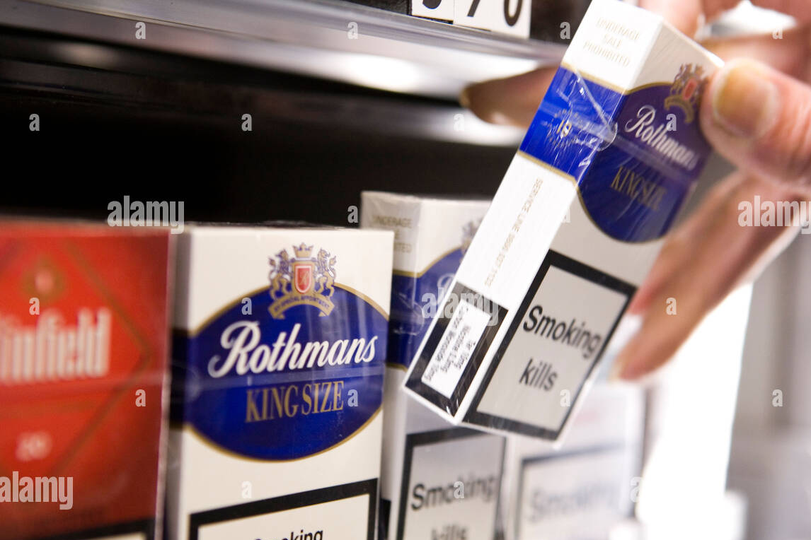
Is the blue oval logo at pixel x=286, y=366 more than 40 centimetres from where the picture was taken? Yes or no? no
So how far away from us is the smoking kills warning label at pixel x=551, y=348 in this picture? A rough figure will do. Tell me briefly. Depth: 24 centimetres.
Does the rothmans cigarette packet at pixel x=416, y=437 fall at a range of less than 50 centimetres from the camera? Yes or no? yes
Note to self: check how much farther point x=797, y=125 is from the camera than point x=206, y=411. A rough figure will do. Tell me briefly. I'd say 4 centimetres.
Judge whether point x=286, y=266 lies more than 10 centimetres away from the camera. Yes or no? yes
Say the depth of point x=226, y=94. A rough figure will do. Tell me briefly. About 27 centimetres from the camera.
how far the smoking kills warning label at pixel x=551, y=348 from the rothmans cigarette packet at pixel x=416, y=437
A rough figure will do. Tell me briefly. Approximately 4 centimetres.
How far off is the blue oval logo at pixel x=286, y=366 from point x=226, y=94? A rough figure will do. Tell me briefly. ~8 centimetres
